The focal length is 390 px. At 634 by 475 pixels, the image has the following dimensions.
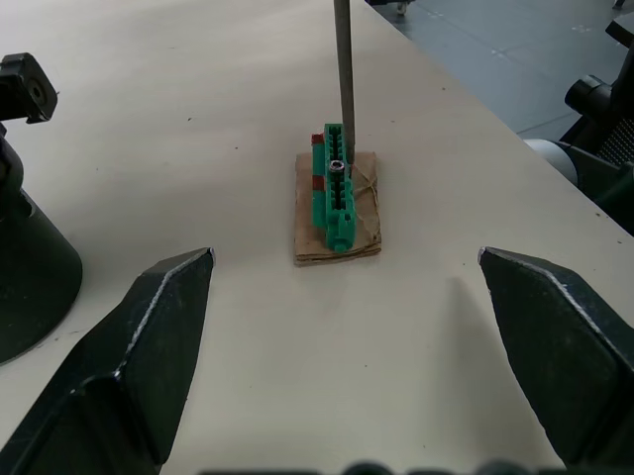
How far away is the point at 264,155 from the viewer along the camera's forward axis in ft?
0.487

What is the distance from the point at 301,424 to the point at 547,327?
5.5cm

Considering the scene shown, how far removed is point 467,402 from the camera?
89 millimetres

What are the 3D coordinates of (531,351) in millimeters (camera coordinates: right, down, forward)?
(43, 22, 76)

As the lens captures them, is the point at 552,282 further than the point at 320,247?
No

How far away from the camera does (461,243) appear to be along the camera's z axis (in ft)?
0.383

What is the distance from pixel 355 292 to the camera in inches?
4.29

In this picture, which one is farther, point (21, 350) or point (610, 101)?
point (610, 101)

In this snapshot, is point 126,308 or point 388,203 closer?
point 126,308

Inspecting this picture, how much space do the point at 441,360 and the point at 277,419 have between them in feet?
0.137

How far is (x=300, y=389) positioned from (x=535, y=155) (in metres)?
0.117

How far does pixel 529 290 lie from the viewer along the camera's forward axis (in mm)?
78

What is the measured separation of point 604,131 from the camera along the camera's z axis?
0.468 m

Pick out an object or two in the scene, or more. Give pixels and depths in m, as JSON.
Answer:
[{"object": "green tray", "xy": [336, 193], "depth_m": 0.116}]

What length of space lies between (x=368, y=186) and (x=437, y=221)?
25 millimetres

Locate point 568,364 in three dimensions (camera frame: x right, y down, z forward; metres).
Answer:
(0.044, 0.022, 0.066)

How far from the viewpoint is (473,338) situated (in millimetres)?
99

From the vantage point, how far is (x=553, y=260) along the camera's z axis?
111mm
